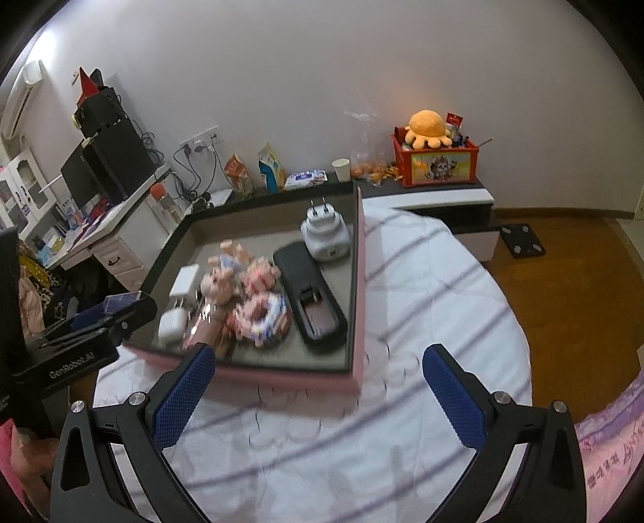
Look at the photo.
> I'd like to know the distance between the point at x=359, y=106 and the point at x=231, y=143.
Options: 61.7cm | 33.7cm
61.7cm
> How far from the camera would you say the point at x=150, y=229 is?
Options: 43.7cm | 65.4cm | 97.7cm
97.7cm
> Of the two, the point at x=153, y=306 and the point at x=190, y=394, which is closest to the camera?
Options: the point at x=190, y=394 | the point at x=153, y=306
the point at x=190, y=394
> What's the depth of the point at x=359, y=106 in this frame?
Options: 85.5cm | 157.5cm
85.5cm
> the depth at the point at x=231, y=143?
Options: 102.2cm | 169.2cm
102.2cm
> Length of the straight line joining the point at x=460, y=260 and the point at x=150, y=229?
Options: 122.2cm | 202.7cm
122.2cm
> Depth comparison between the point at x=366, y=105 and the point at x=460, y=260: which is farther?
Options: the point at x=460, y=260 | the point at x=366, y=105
the point at x=366, y=105
